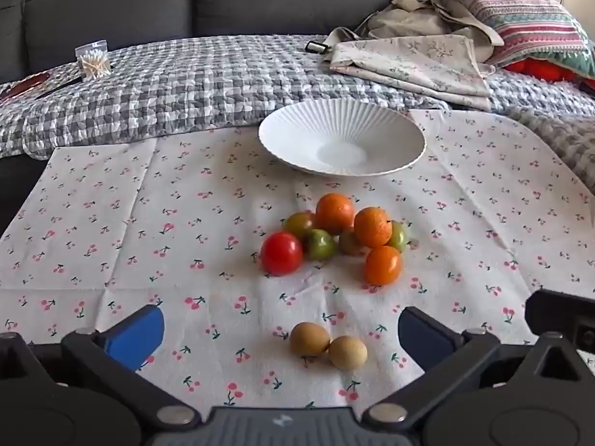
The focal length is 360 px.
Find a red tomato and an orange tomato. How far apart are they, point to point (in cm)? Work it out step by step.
Red tomato: at (281, 249), depth ≈ 30.7 cm
Orange tomato: at (383, 264), depth ≈ 29.8 cm
Difference in the image plane ≈ 8.8 cm
Depth difference = 30.7 − 29.8 = 0.9 cm
Straight-line distance = √(difference in the image plane² + depth difference²) = √(8.8² + 0.9²) = 8.8 cm
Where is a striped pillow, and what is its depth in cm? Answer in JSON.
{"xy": [534, 26], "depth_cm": 58.0}
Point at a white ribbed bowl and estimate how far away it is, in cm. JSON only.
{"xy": [324, 138], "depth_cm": 50.1}
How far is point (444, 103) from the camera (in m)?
0.559
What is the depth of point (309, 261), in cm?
33.2
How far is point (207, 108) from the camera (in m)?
0.536
